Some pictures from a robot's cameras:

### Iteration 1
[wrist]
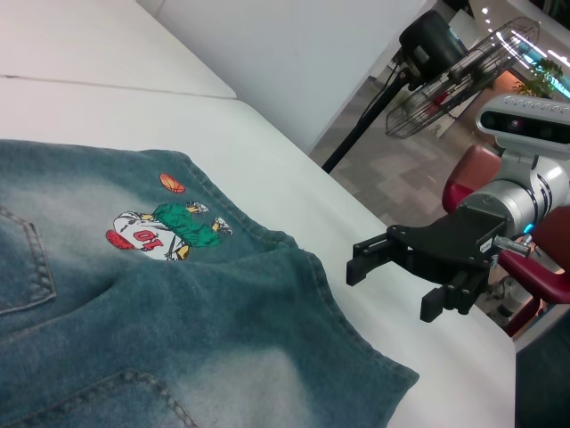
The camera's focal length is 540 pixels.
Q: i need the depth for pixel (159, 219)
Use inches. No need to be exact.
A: Its depth is about 18 inches.
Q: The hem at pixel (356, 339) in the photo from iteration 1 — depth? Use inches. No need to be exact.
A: 19 inches, roughly.
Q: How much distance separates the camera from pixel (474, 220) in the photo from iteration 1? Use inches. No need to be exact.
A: 18 inches from the camera.

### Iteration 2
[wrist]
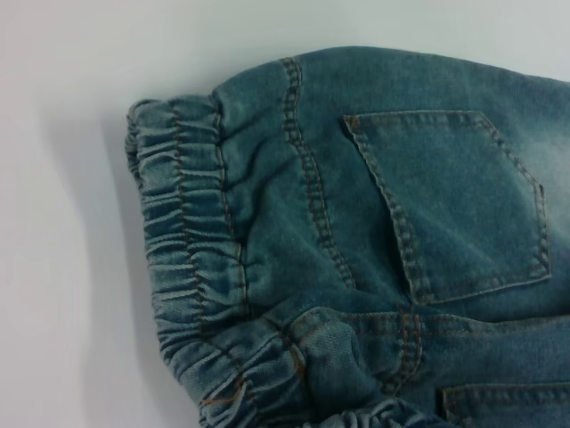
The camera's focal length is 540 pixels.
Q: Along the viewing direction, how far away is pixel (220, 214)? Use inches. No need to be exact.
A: About 10 inches.
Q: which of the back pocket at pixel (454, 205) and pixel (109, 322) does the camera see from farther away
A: I'd go with the back pocket at pixel (454, 205).
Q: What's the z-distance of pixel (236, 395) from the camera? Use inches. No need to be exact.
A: Approximately 8 inches.
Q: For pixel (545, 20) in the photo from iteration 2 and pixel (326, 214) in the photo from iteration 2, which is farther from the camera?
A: The more distant is pixel (545, 20) in the photo from iteration 2.
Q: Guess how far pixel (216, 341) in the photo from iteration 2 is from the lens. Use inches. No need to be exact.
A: Roughly 9 inches.
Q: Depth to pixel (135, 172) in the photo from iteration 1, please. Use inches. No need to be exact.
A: Somewhere near 19 inches.
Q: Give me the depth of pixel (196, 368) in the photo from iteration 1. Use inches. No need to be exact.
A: Somewhere near 14 inches.
